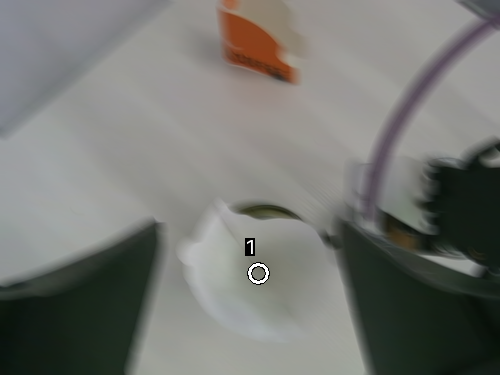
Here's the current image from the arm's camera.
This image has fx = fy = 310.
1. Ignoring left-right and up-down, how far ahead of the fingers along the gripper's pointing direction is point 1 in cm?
5.0 cm
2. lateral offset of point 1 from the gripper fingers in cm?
right 0.8 cm
